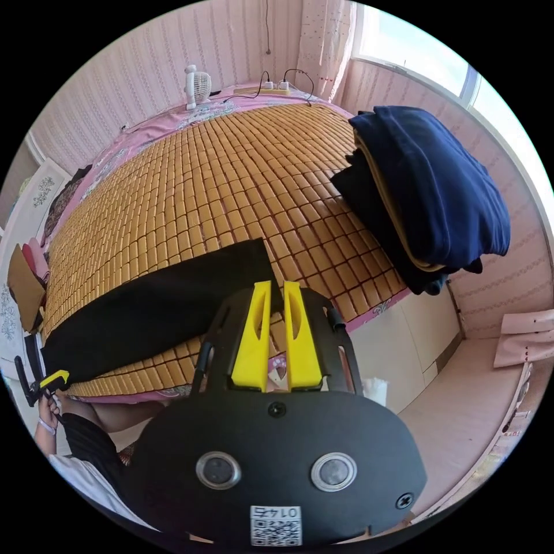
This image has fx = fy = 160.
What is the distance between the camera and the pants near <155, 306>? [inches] About 8.1 in
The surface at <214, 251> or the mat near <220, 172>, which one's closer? The surface at <214, 251>
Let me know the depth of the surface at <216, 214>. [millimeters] About 254 mm
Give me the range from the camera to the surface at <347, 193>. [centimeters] About 22.7 cm
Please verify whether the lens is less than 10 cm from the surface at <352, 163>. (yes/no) No
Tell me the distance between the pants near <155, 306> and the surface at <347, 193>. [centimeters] About 35.2 cm
